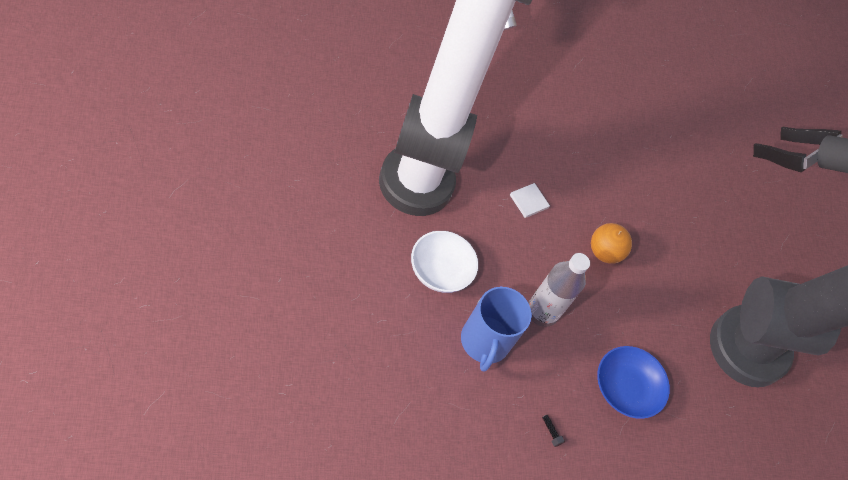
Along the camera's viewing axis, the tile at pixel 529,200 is 1.76 m out.
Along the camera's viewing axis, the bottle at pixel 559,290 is 1.54 m out.
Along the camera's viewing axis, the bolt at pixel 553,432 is 1.55 m out.
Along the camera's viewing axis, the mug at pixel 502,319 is 1.62 m out.
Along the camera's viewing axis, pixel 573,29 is 2.00 m out.
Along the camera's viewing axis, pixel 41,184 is 1.58 m out.
